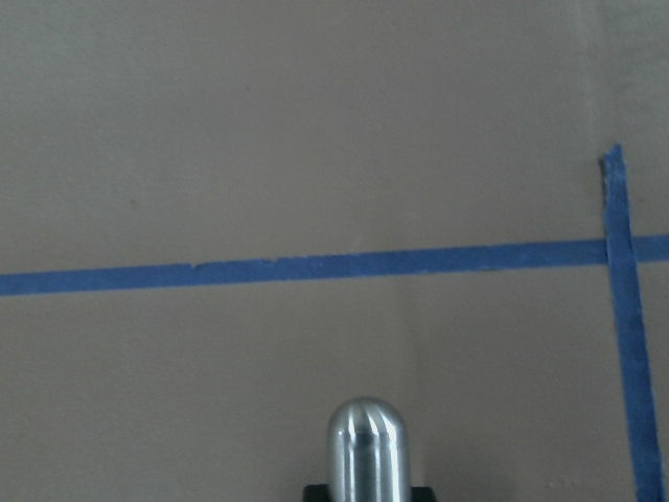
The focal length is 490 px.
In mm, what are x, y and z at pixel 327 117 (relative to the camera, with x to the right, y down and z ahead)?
(-3, -55, 195)

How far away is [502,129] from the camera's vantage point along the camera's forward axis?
0.606ft

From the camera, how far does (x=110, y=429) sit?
192 mm

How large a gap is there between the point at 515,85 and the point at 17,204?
0.700 ft

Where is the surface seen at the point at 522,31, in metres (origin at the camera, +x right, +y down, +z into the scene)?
(0.072, -0.086, 0.187)

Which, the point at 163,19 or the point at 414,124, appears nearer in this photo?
the point at 414,124

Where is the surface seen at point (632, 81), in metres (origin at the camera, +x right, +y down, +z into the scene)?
(0.110, -0.064, 0.179)

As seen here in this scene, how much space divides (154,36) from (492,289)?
6.97 inches

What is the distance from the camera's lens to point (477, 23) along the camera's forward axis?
0.190 m

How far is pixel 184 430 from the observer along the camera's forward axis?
18.7 cm

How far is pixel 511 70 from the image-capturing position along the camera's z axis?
0.612ft

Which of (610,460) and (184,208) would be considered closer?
(610,460)

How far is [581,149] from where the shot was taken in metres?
0.179

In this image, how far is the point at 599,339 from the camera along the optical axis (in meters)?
0.170

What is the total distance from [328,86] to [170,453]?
157mm

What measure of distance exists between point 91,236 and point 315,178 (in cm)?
9.8

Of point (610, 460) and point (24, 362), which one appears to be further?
point (24, 362)

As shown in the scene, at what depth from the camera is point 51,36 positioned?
0.722ft

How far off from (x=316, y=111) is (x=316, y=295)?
7.4 centimetres

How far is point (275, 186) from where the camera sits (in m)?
0.194

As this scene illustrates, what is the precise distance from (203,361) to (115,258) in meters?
0.057
